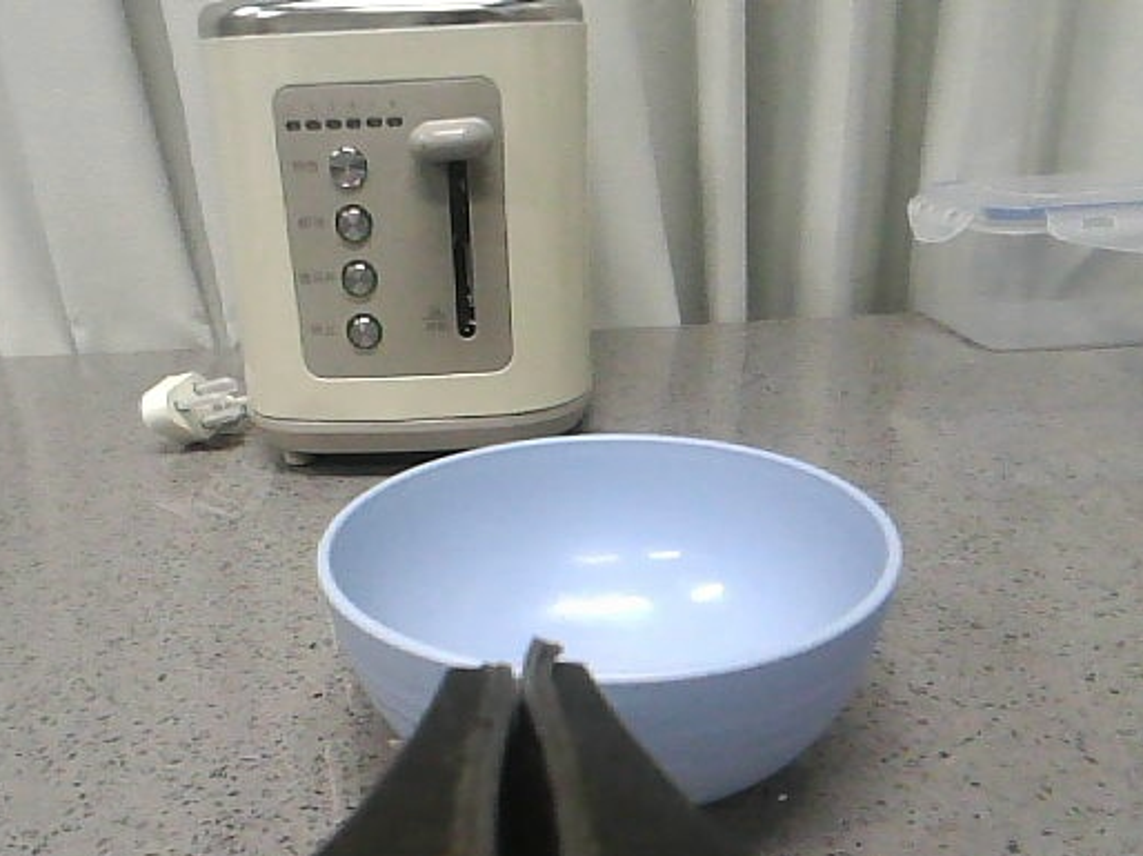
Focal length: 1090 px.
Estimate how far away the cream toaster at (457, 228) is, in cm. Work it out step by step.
Actual size ~ 13.9 cm
Edge pixels: (228, 232), (584, 227)
Size in the image = sqrt((584 - 228)**2 + (232 - 227)**2) = 356 px
Depth = focal length * actual size / size in the image = 1090 * 13.9 / 356 = 42.6 cm
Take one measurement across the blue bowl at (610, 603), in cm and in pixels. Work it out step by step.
Actual size ~ 12.6 cm
Edge pixels: (325, 533), (865, 657)
Size in the image = sqrt((865 - 325)**2 + (657 - 533)**2) = 554 px
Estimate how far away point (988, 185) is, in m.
0.64
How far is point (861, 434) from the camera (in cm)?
47.8
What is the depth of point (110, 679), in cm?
31.6
